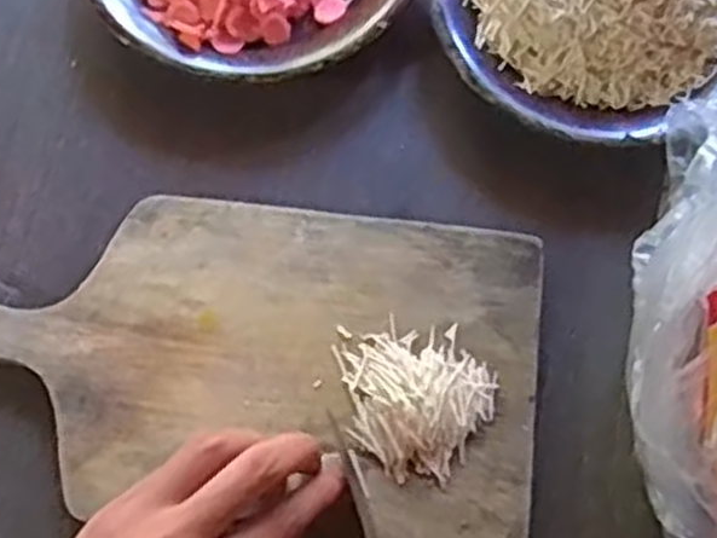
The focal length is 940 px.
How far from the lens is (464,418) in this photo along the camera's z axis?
440mm

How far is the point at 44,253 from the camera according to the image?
0.490 m

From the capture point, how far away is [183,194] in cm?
49.4

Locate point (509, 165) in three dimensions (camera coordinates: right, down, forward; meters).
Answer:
(0.080, -0.055, 0.486)

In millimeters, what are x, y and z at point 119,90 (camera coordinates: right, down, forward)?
(-128, -97, 512)

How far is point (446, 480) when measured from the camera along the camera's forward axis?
17.23 inches

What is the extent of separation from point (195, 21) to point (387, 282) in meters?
0.173

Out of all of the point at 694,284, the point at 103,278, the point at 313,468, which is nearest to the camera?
the point at 694,284

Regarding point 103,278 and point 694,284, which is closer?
point 694,284

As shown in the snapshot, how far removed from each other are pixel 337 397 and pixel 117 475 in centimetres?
10.6

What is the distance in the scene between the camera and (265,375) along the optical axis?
459 millimetres

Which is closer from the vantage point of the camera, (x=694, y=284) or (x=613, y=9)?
(x=694, y=284)

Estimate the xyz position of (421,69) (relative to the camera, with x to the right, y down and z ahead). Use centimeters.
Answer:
(3.4, -10.8, 50.3)

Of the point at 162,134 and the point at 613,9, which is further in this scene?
the point at 162,134

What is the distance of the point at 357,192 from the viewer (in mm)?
497

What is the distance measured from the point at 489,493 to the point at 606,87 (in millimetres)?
214

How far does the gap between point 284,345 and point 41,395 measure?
0.395 ft

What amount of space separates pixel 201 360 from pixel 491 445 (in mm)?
144

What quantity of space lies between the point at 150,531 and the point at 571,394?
0.208 meters

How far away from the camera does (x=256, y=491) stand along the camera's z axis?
15.38 inches

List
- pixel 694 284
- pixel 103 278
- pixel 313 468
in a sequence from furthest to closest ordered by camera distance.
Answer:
1. pixel 103 278
2. pixel 313 468
3. pixel 694 284

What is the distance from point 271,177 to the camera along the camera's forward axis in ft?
1.641

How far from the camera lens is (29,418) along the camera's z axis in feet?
1.545
